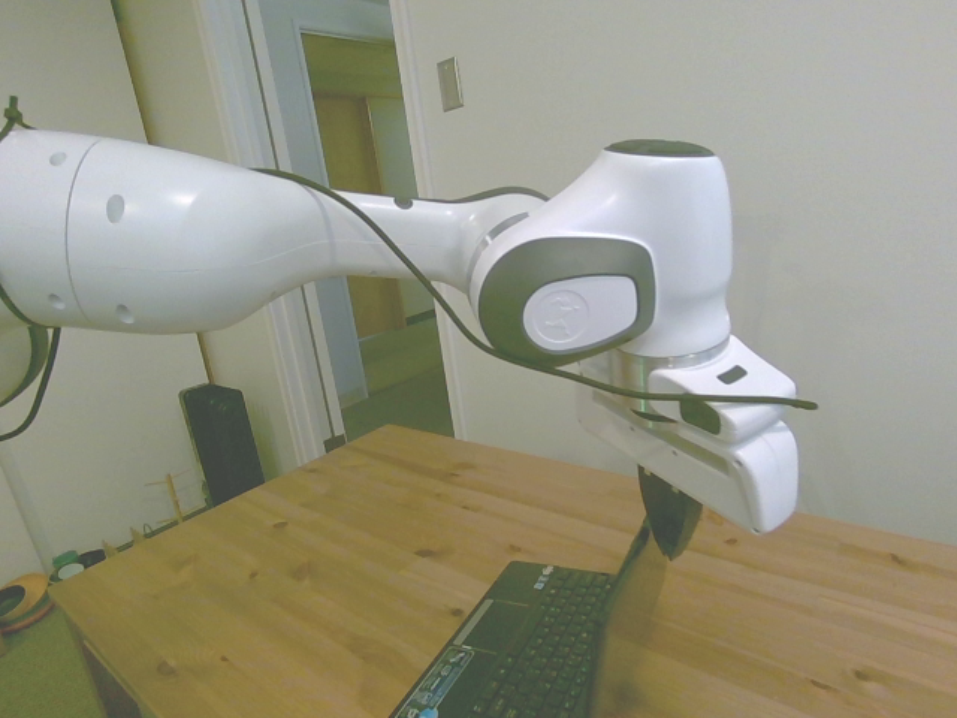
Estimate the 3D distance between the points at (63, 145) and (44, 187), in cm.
2.9
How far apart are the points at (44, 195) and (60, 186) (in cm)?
0.9
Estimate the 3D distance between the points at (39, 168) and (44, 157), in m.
0.007
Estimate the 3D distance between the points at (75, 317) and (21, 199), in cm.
6.4
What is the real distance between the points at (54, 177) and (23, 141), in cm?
3.2
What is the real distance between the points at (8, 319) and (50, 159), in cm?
9.2
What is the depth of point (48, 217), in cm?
28.6
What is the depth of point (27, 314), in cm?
31.4
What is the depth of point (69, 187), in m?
0.29
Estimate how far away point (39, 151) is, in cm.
29.5
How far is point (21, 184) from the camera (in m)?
0.28
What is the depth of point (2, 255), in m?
0.29
